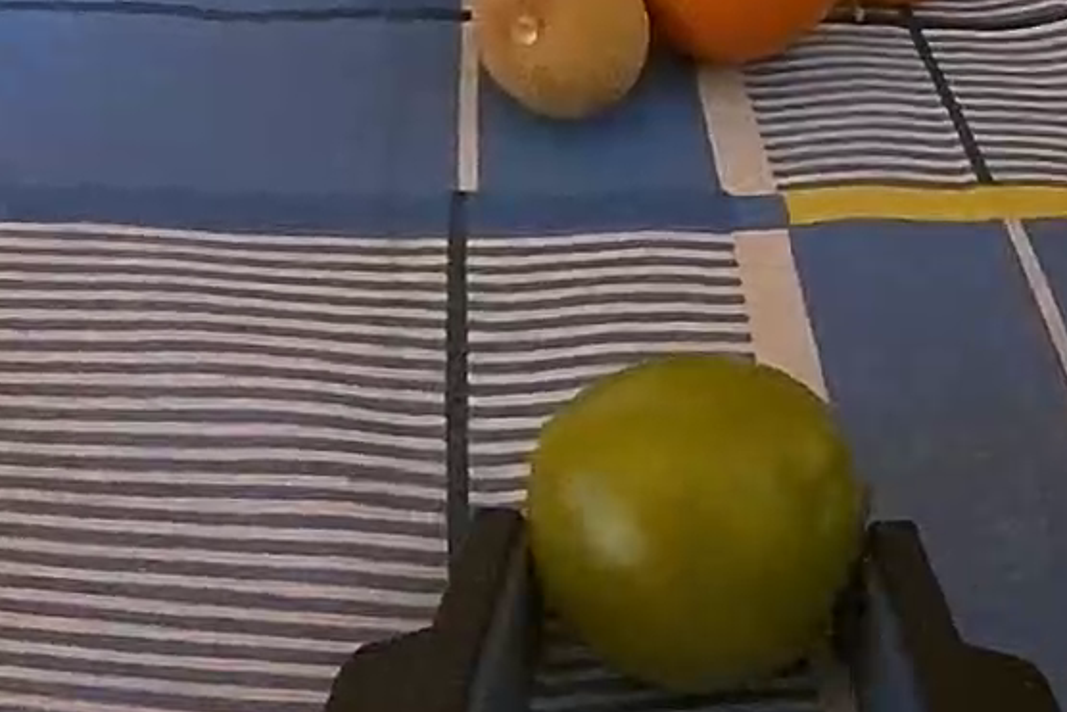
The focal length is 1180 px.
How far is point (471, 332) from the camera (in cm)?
14.1
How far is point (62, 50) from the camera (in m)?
0.17
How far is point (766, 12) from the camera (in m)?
0.17
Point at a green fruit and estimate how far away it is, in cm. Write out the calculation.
Position in the image: (693, 496)
Edges: (526, 522), (860, 522)
Apparent span = 860 - 526 = 334 px
Physical span ≈ 3.1 cm
Depth = focal length × physical span / apparent span = 1180 × 3.1 / 334 = 11.0 cm
